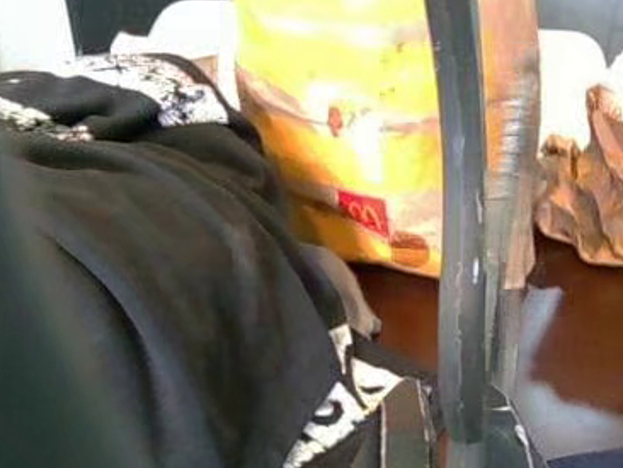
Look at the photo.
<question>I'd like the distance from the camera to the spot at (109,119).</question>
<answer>approx. 13.4 inches</answer>
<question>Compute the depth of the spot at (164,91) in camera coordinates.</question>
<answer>approx. 14.6 inches</answer>
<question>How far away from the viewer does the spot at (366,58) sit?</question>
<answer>approx. 13.7 inches</answer>
